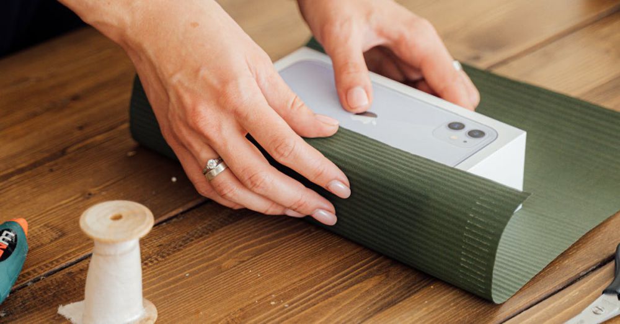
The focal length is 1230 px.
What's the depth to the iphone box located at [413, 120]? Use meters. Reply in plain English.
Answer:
From where the picture was taken, the iphone box located at [413, 120] is about 0.696 m away.
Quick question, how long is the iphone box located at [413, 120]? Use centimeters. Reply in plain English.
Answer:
In real life, the iphone box located at [413, 120] is about 15.0 cm long.
